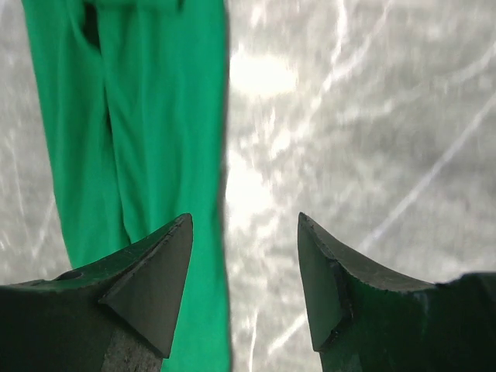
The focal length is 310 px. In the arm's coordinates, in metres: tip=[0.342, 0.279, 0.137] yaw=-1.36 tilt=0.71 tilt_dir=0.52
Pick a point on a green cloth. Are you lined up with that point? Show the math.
Green cloth: pixel (129, 73)
Spot straight below the gripper: (285, 178)
Error right in the image ≈ -0.141 m
Error up in the image ≈ 0.093 m
Image right, in the arm's axes = (cos(yaw), sin(yaw)) = (cos(-1.36), sin(-1.36)) = (0.209, -0.978)
Image up, in the arm's axes = (-sin(yaw), cos(yaw)) = (0.978, 0.209)
Move = error right · image right + error up · image up = -0.141 · (0.209, -0.978) + 0.093 · (0.978, 0.209) = (0.061, 0.157) m
New position = tip + move = (0.342, 0.279) + (0.061, 0.157) = (0.403, 0.436) m
Distance to move = √(0.061² + 0.157²) = 0.168 m
Lined up (within 0.02 m)? 0.168 ≥ 0.02, so no
